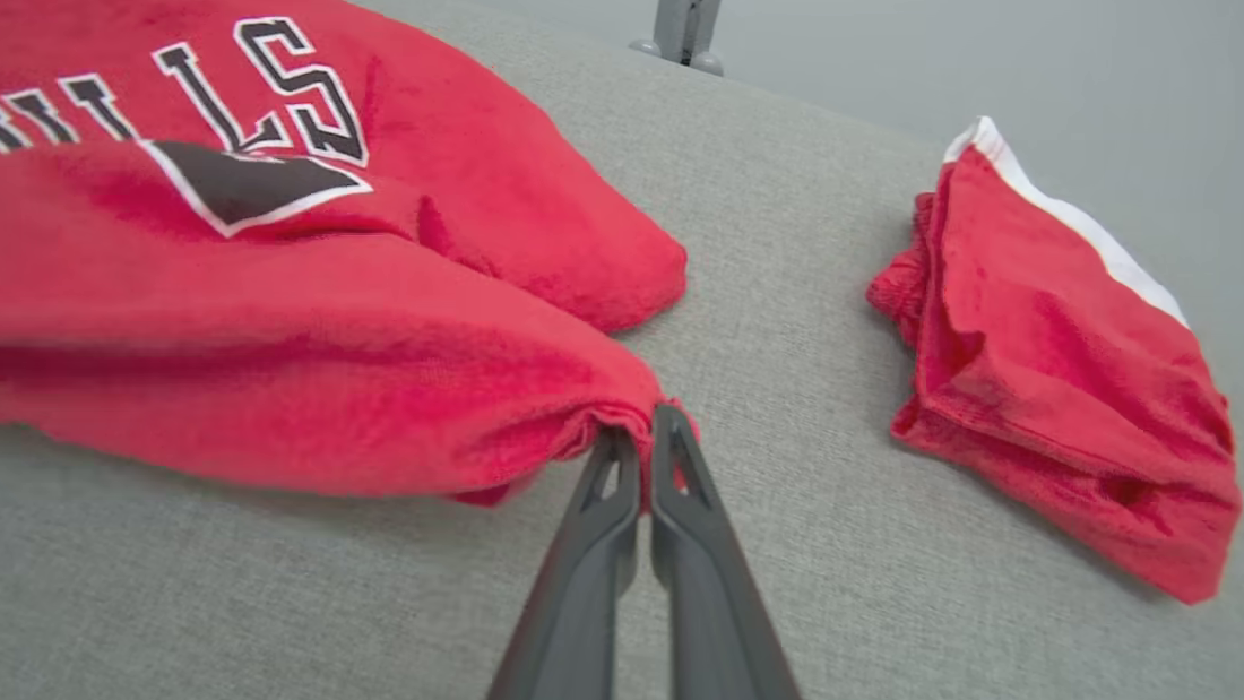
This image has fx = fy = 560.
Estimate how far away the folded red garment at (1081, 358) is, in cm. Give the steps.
True size ≈ 14.9 cm
Edges: (898, 253), (1234, 446)
Size in pixels = √((1234 - 898)² + (446 - 253)²) = 387 px
Depth = focal length · true size / size in pixels = 560 · 14.9 / 387 = 21.6 cm
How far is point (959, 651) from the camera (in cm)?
17.1
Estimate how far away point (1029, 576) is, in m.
0.189
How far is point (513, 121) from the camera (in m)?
0.220
